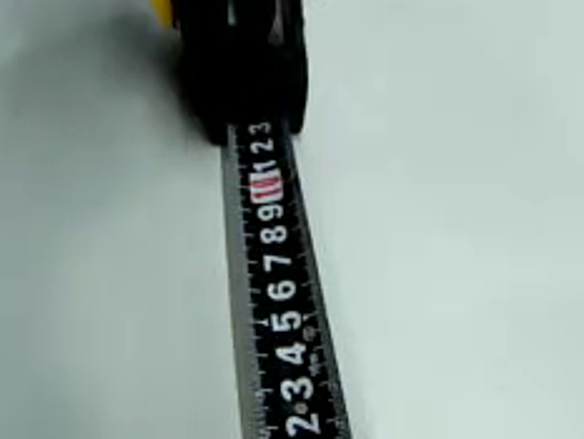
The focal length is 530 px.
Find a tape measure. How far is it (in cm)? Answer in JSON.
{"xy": [299, 432], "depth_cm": 12.1}
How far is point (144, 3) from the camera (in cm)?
28.1
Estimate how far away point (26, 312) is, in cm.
15.5
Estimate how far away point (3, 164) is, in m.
0.199
